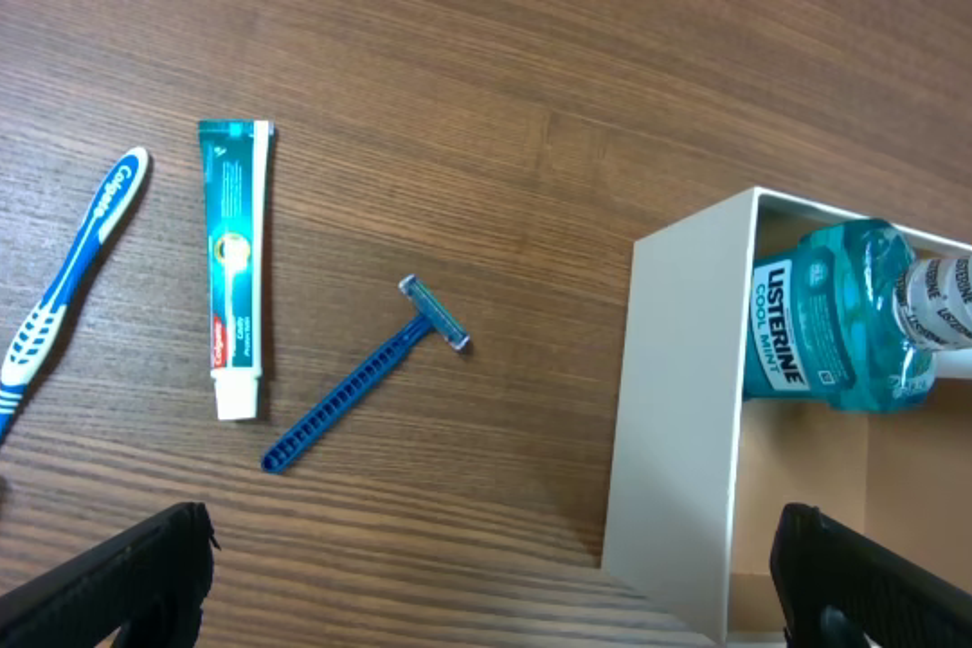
1. Tapping the teal toothpaste tube on its right side as the camera sees it: will that move the teal toothpaste tube away from the bottle at pixel (857,314)?
yes
2. To make the bottle at pixel (857,314)'s bounding box enclose the teal toothpaste tube as well, do you extend it on the left or right side?
left
